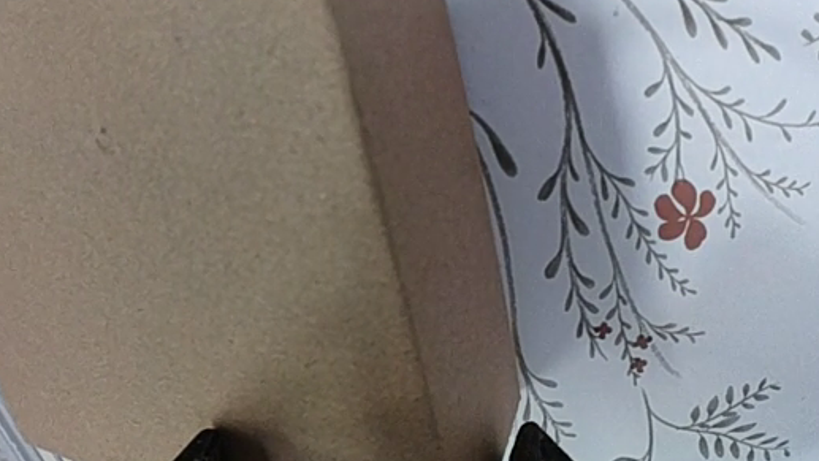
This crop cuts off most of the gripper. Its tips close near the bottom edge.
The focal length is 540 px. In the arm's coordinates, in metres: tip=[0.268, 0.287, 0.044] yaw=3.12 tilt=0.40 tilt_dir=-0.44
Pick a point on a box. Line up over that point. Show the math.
Box: pixel (186, 99)
Spot straight below the gripper: (368, 454)
Gap right in the picture ≈ -0.020 m
Gap up in the picture ≈ 0.068 m
Picture right, in the arm's axes = (cos(yaw), sin(yaw)) = (cos(3.12), sin(3.12)) = (-1.000, 0.022)
Picture up, in the arm's axes = (-sin(yaw), cos(yaw)) = (-0.022, -1.000)
Move = gap right · picture right + gap up · picture up = -0.020 · (-1.000, 0.022) + 0.068 · (-0.022, -1.000) = (0.019, -0.068) m
Goal = tip + move = (0.268, 0.287) + (0.019, -0.068) = (0.287, 0.219) m
Distance to move = √(0.019² + (-0.068)²) = 0.071 m
Lined up before the move (within 0.02 m)? 0.071 ≥ 0.02, so no
